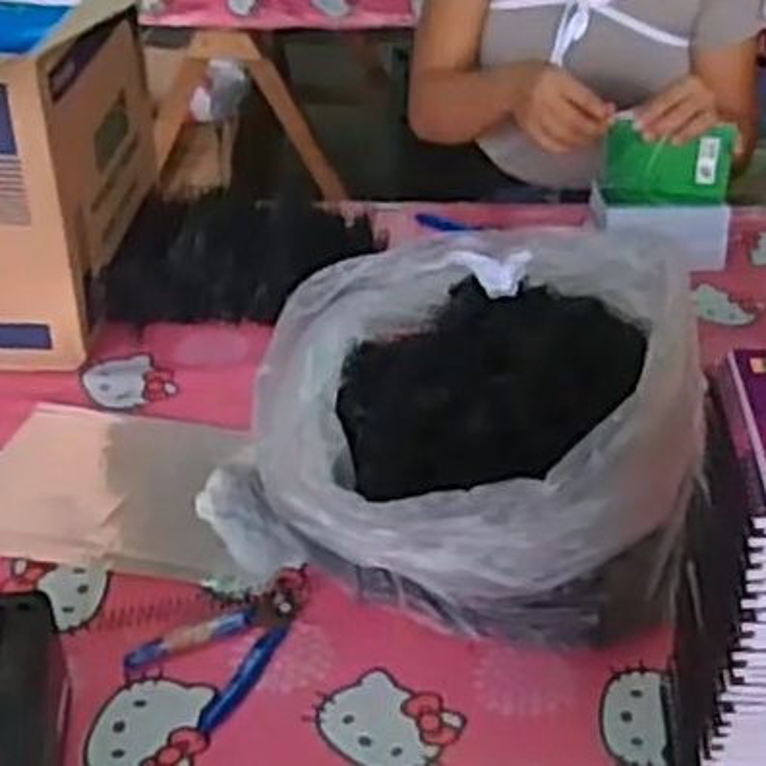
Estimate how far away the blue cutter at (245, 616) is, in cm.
80.6
